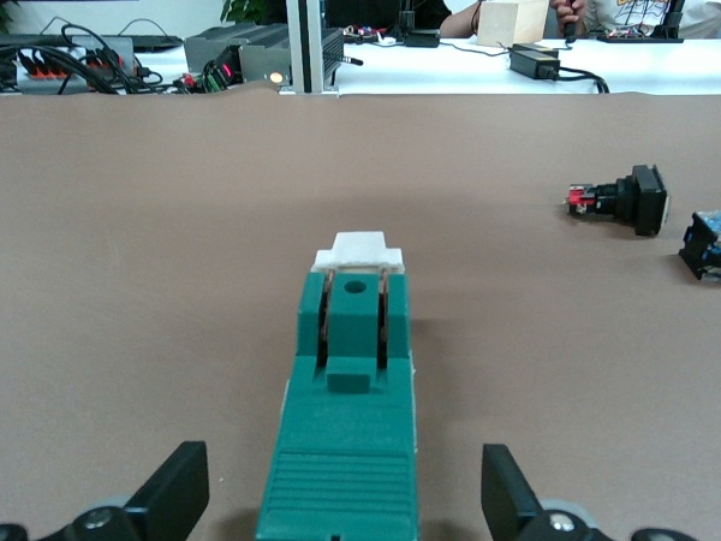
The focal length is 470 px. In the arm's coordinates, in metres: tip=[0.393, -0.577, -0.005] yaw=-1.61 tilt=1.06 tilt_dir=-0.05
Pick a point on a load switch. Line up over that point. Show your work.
Load switch: pixel (347, 408)
Where the gripper would land: (344, 469)
Gap right in the image ≈ 0.001 m
Gap up in the image ≈ 0.006 m
Image right, in the arm's axes = (cos(yaw), sin(yaw)) = (cos(-1.61), sin(-1.61)) = (-0.039, -0.999)
Image up, in the arm's axes = (-sin(yaw), cos(yaw)) = (0.999, -0.039)
Move = gap right × image right + gap up × image up = 0.001 × (-0.039, -0.999) + 0.006 × (0.999, -0.039) = (0.006, -0.001) m
Goal = tip + move = (0.393, -0.577) + (0.006, -0.001) = (0.399, -0.578) m
Length of the move = √(0.006² + (-0.001)²) = 0.006 m
Lined up to begin with (within 0.02 m)? 0.006 < 0.02, so yes
